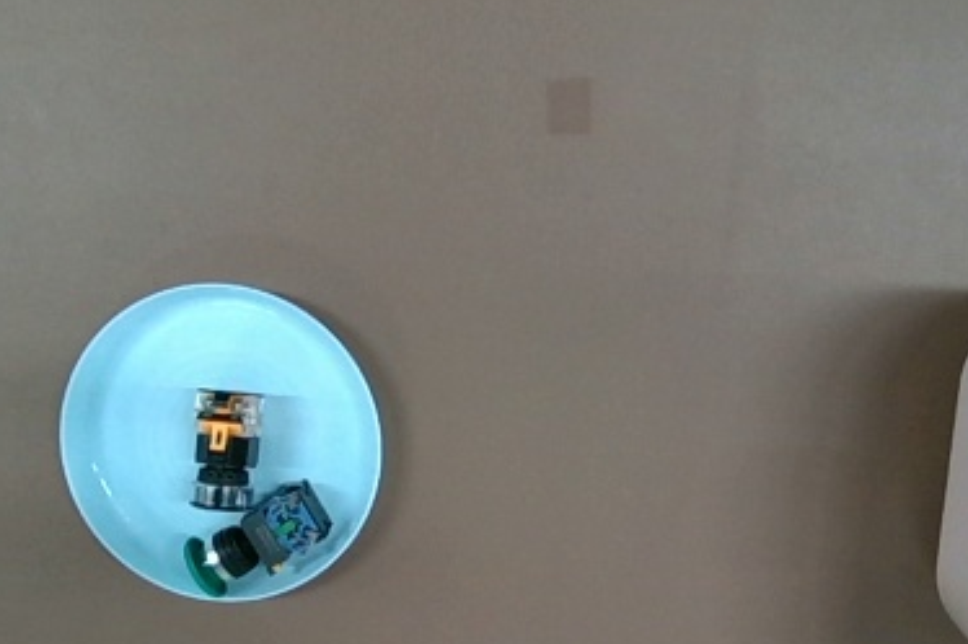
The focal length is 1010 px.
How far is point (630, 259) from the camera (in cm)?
56.2
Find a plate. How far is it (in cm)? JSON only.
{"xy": [177, 342], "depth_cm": 57.2}
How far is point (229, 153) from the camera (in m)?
0.557
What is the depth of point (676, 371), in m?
0.573
